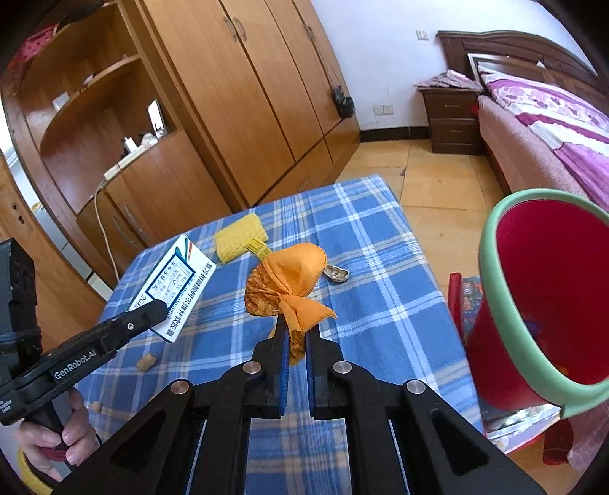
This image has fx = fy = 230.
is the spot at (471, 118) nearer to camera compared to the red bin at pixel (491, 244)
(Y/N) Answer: N
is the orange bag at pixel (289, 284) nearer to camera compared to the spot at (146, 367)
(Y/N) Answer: Y
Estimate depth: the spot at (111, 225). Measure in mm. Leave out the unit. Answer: 626
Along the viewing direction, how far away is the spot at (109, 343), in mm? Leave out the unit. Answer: 101
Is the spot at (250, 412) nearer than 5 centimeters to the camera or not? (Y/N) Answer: N
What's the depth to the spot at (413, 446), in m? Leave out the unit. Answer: 0.04
